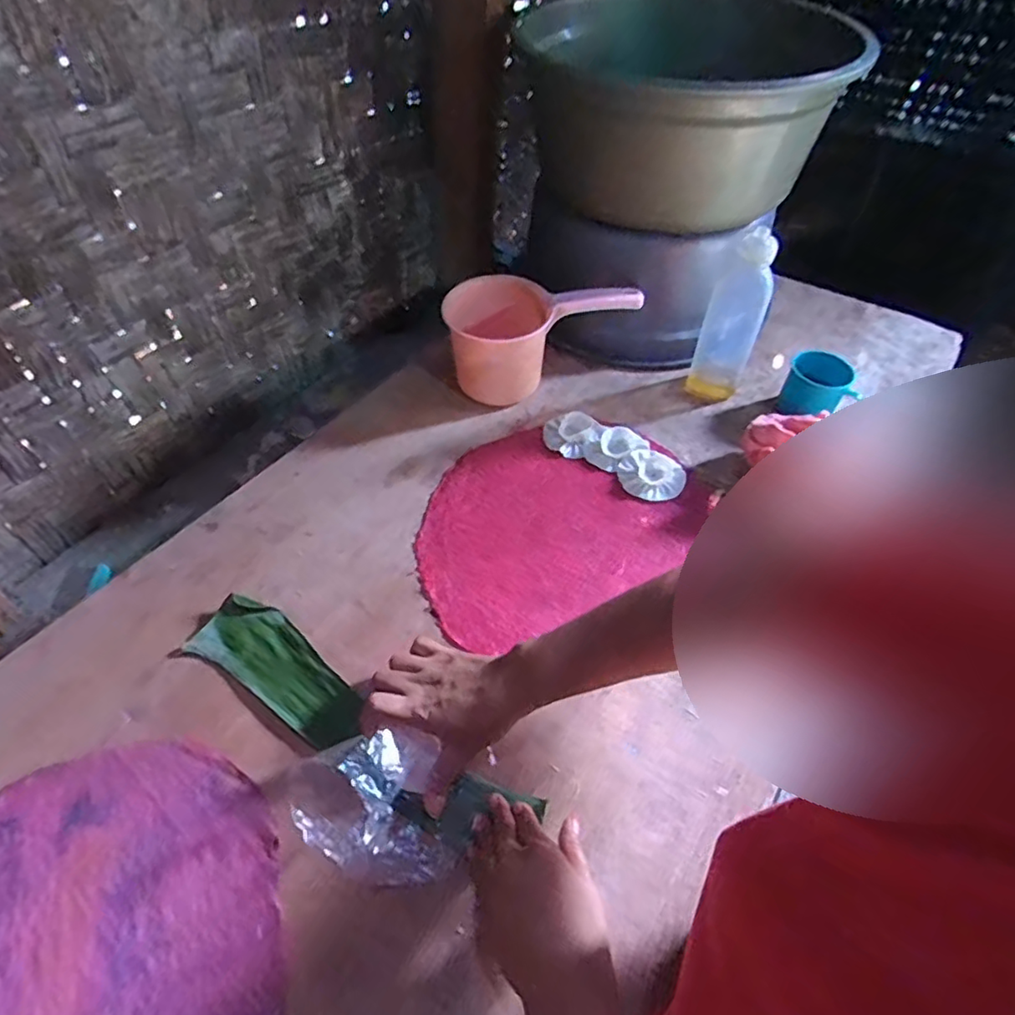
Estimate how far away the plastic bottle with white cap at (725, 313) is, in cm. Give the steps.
Endpoints: (764, 224), (704, 402)
True size ≈ 23.7 cm
Size in pixels = √((764 - 704)² + (402 - 224)²) = 188 px
Focal length ≈ 610 px
Distance = focal length × true size / size in pixels = 610 × 23.7 / 188 = 76.9 cm
